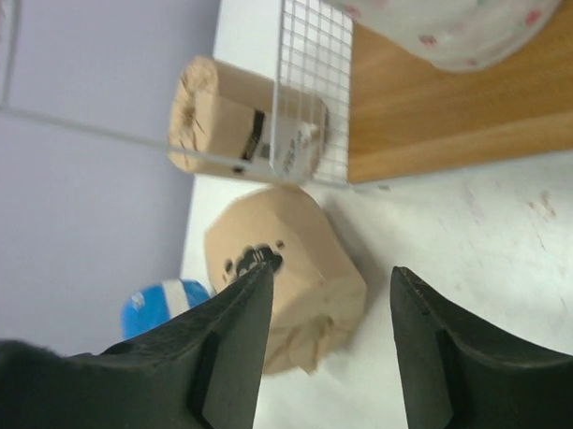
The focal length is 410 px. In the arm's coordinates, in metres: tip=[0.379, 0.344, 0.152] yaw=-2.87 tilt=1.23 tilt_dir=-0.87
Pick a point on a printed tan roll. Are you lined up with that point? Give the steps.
Printed tan roll: at (271, 229)
Going straight down, the gripper lands at: (514, 279)
Error right in the image ≈ -0.141 m
Error up in the image ≈ 0.037 m
Image right, in the arm's axes = (cos(yaw), sin(yaw)) = (cos(-2.87), sin(-2.87)) = (-0.963, -0.268)
Image up, in the arm's axes = (-sin(yaw), cos(yaw)) = (0.268, -0.963)
Move = error right × image right + error up × image up = -0.141 × (-0.963, -0.268) + 0.037 × (0.268, -0.963) = (0.146, 0.002) m
Goal = tip + move = (0.379, 0.344) + (0.146, 0.002) = (0.525, 0.346) m
Distance to move = √(0.146² + 0.002²) = 0.146 m
Lined up (within 0.02 m)? 0.146 ≥ 0.02, so no
